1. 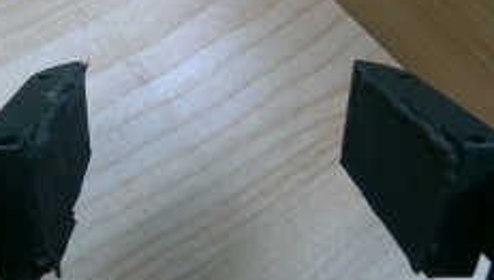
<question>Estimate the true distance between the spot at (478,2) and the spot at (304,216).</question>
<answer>7.4 cm</answer>
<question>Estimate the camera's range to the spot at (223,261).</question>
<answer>12.8 cm</answer>
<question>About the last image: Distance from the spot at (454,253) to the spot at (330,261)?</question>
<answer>6.3 cm</answer>
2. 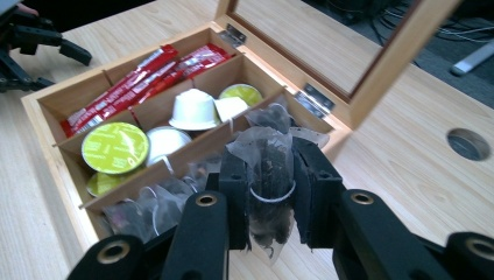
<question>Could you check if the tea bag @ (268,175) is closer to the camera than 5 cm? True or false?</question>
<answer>false</answer>
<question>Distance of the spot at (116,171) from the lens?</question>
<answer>21.3 cm</answer>
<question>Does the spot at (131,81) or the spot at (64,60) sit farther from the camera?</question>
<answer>the spot at (64,60)</answer>
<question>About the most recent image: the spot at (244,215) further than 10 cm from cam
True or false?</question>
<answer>false</answer>
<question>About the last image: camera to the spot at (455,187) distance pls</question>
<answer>28.2 cm</answer>
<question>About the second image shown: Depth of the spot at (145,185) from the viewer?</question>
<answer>21.4 cm</answer>
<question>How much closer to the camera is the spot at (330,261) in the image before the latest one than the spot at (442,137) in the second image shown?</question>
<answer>18.7 cm</answer>
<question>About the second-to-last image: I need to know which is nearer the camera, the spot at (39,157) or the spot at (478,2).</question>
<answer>the spot at (39,157)</answer>
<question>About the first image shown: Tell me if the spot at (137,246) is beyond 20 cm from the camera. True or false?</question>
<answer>false</answer>
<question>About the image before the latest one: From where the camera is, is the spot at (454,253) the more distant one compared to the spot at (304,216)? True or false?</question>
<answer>false</answer>
